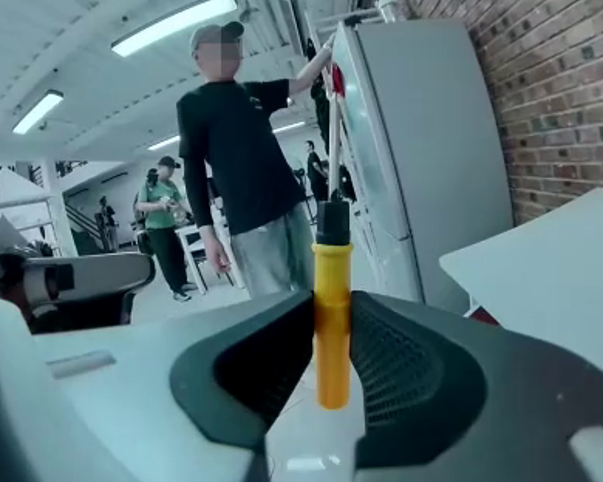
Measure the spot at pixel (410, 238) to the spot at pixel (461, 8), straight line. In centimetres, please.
about 105.9 centimetres
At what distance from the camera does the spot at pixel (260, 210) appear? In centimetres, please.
about 91.7 centimetres
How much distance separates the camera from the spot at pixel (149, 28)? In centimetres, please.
about 122.2 centimetres
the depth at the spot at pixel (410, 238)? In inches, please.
about 32.0 inches
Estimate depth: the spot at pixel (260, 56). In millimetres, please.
about 2650 millimetres
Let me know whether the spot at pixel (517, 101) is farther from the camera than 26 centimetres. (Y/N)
Y
